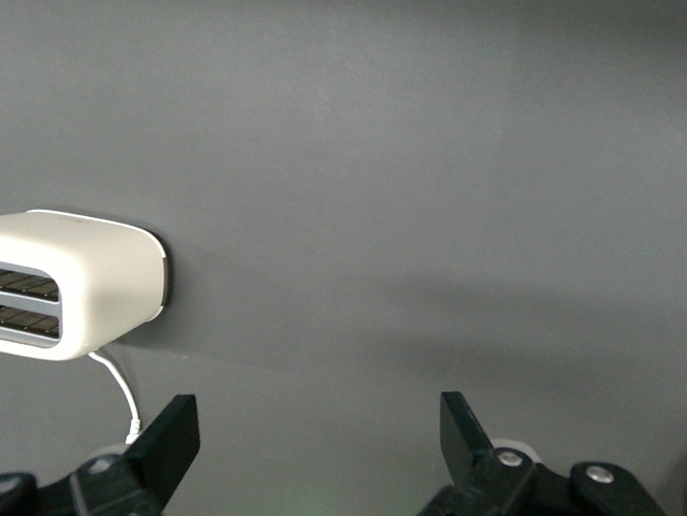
The distance between the camera and point <39, 267> comes out to 41.4cm.
The distance separating point <389, 153> and point <402, 496> is roughly 48.3cm.
Seen from the camera, point <389, 153> lies at a depth of 50.1cm.
Point <461, 154> appears at a camera distance of 49.0cm.
Of point <83, 337> and point <98, 186>, the one sitting further away is point <98, 186>.
Weighing point <402, 496> against point <189, 43> for camera distance, the nearer is point <189, 43>.
